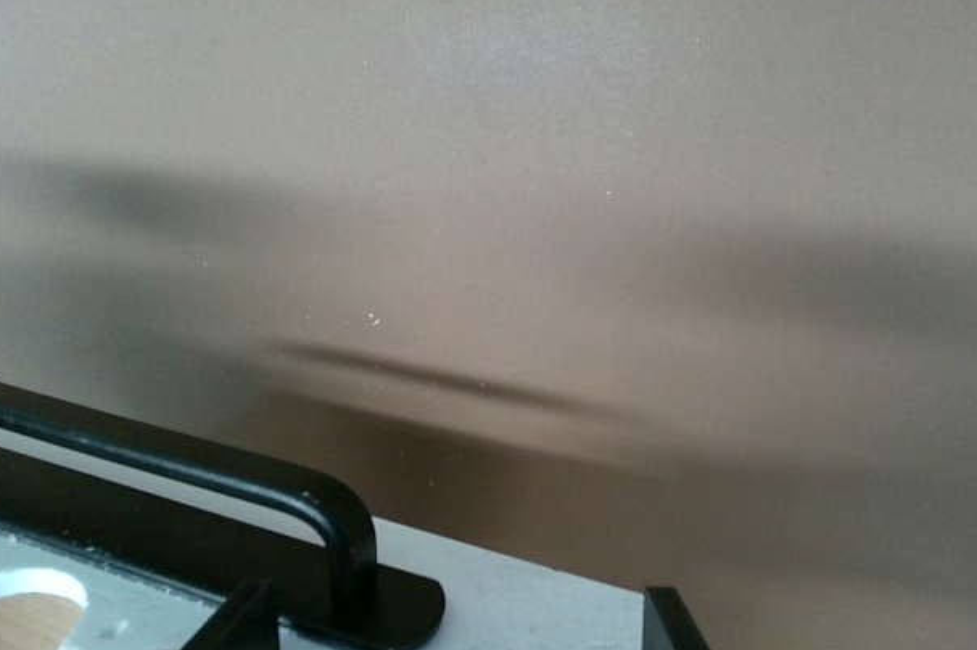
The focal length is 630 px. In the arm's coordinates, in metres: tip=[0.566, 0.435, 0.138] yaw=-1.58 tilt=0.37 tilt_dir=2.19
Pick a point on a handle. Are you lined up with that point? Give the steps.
Handle: pixel (200, 467)
Spot straight below the gripper: (489, 558)
Offset right in the picture: about -0.059 m
Offset up in the picture: about 0.039 m
Picture right, in the arm's axes = (cos(yaw), sin(yaw)) = (cos(-1.58), sin(-1.58)) = (-0.009, -1.000)
Picture up, in the arm's axes = (-sin(yaw), cos(yaw)) = (1.000, -0.009)
Move = offset right * picture right + offset up * picture up = -0.059 * (-0.009, -1.000) + 0.039 * (1.000, -0.009) = (0.040, 0.059) m
Target = tip + move = (0.566, 0.435) + (0.040, 0.059) = (0.606, 0.494) m
Distance to move = sqrt(0.040^2 + 0.059^2) = 0.071 m
Lined up (within 0.02 m)? 0.071 >= 0.02, so no
